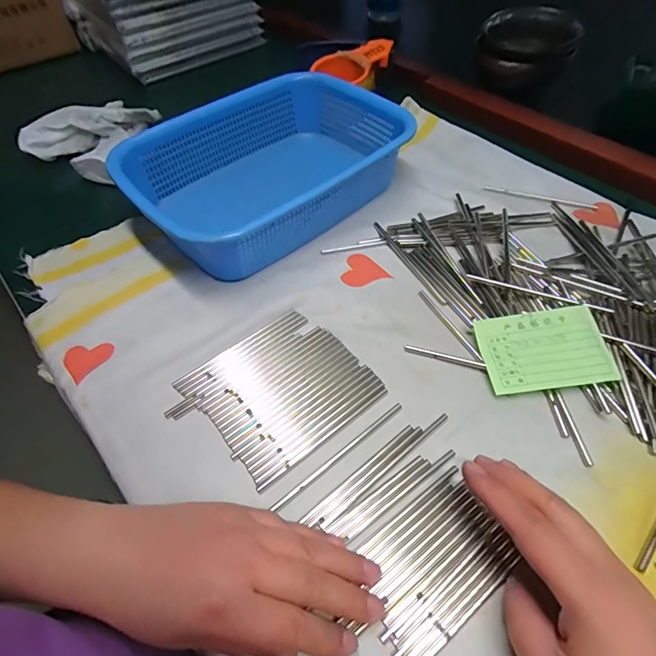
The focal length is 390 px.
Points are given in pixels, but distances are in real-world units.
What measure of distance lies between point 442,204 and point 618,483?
0.997ft

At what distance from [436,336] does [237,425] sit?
0.18 m

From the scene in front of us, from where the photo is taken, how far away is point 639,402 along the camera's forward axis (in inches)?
11.43

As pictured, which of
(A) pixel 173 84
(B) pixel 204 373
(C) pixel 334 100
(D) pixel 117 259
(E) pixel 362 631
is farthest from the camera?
(A) pixel 173 84

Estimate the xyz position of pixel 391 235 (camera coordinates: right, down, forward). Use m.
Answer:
(0.067, -0.096, 0.408)

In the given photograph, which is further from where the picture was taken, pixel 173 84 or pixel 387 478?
pixel 173 84

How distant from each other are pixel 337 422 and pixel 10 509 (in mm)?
215

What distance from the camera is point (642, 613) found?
0.582 ft

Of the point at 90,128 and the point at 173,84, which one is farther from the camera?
the point at 173,84

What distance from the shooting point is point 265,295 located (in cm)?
36.7

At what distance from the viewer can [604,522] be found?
25.2 centimetres

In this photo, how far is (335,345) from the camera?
1.091 ft

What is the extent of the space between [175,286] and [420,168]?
31.7 centimetres

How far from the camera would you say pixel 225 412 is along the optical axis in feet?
0.99

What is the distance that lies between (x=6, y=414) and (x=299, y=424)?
1.69 m

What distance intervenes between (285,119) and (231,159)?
0.297ft

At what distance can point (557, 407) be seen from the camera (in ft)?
0.97

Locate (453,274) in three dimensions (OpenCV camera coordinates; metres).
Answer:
(0.121, -0.052, 0.378)

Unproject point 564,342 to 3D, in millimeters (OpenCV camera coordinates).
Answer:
(189, 12, 313)

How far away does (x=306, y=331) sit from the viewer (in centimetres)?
34.4

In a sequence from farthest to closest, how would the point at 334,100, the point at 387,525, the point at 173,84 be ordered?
the point at 173,84
the point at 334,100
the point at 387,525

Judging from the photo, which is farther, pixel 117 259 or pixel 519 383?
pixel 117 259

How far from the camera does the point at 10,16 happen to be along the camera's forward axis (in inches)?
25.42
